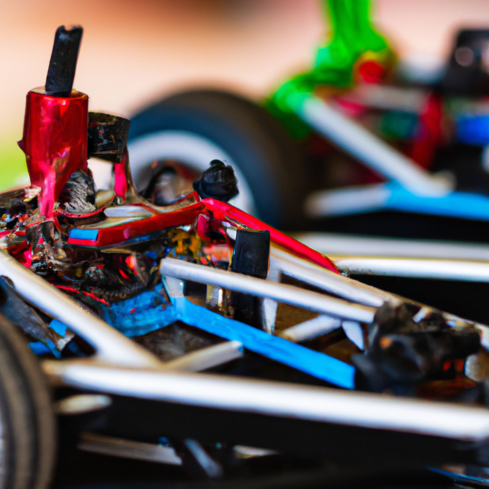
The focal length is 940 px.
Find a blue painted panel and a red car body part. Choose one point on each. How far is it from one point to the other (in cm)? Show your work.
Blue painted panel: pixel (225, 329), depth ≈ 34.4 cm
Red car body part: pixel (203, 224), depth ≈ 35.4 cm
Offset across the image ≈ 4.0 cm
Depth offset = 35.4 - 34.4 = 1.0 cm
Total distance = √(offset across the image² + depth offset²) = √(4.0² + 1.0²) = 4.1 cm
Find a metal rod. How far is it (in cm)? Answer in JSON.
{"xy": [267, 290], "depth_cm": 32.7}
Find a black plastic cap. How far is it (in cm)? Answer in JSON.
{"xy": [63, 61], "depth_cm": 31.6}
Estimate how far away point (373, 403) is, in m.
0.29
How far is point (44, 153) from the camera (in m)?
0.33
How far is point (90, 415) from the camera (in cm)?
29.4
